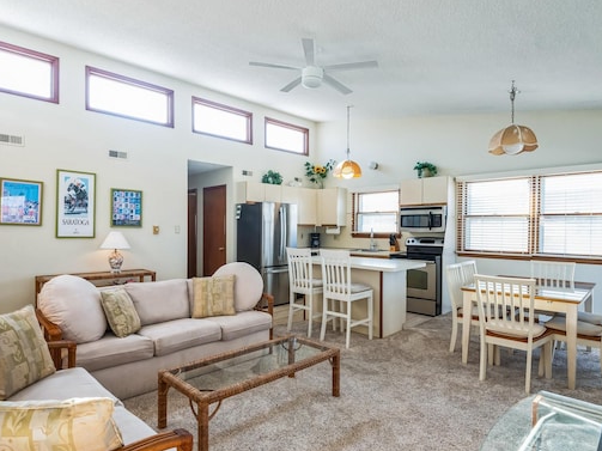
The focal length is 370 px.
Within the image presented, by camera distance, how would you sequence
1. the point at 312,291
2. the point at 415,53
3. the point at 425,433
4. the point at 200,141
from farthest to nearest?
the point at 200,141 → the point at 312,291 → the point at 415,53 → the point at 425,433

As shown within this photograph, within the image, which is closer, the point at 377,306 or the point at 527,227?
the point at 377,306

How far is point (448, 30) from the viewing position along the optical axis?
3.26 meters

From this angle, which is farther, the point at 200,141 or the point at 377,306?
the point at 200,141

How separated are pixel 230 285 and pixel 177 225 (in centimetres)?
194

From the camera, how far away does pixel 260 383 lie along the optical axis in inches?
89.2

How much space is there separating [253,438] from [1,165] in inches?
149

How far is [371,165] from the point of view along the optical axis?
6.93 meters

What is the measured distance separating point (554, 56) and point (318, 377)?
3.53 meters

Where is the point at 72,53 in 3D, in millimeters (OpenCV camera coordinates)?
(-2711, -2040, 4196)

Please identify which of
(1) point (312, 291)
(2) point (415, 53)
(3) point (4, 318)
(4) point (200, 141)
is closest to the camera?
(3) point (4, 318)

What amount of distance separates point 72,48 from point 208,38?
70.1 inches

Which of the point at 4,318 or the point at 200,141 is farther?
the point at 200,141

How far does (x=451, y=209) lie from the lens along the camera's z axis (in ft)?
19.9

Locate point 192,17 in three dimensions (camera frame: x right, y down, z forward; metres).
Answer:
(-1.01, -1.92, 3.38)

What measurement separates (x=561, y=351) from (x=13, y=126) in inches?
251

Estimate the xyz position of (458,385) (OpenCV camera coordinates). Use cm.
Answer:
(130, 134, 319)

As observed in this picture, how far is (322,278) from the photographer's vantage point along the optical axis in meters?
4.65

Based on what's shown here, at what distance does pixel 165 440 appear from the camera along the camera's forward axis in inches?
50.4

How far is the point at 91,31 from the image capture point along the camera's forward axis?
3.76 metres

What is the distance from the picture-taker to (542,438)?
1842mm

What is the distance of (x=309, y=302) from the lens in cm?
448

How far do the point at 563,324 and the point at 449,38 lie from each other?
272cm
